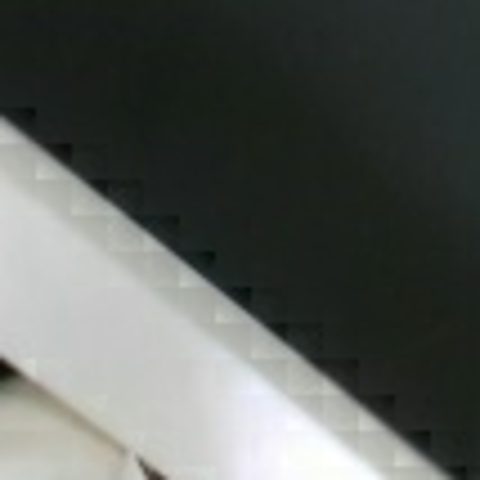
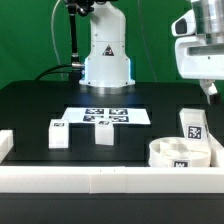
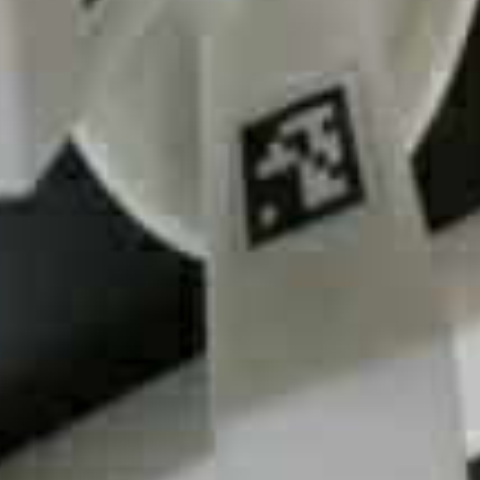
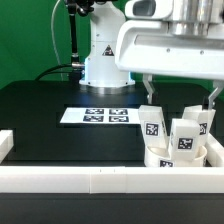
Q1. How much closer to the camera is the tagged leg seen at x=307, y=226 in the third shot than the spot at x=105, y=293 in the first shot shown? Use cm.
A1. 3 centimetres

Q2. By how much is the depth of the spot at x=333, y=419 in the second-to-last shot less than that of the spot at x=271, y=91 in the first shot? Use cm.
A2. 8 centimetres

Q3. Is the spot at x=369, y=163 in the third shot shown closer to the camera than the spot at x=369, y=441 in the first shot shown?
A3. Yes

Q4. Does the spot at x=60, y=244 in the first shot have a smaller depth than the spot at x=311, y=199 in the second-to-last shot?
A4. No

